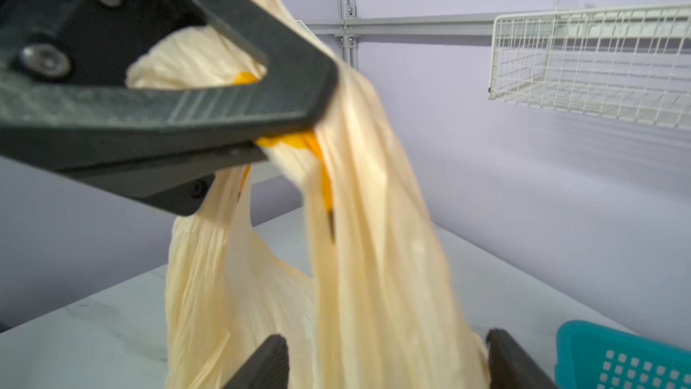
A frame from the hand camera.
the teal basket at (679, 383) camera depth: 29.0 centimetres
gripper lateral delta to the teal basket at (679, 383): 29.2 centimetres to the right
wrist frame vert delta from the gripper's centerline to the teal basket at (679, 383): 21.2 centimetres down
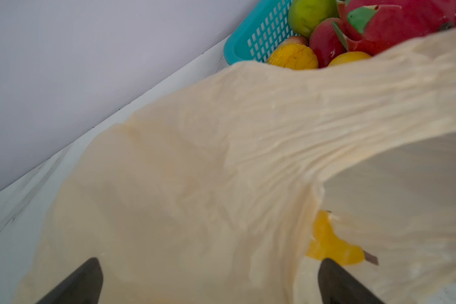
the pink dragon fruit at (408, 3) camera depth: 17.3 centimetres
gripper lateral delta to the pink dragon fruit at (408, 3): 16.1 centimetres to the right
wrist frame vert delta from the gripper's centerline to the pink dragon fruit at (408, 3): 10.8 centimetres up
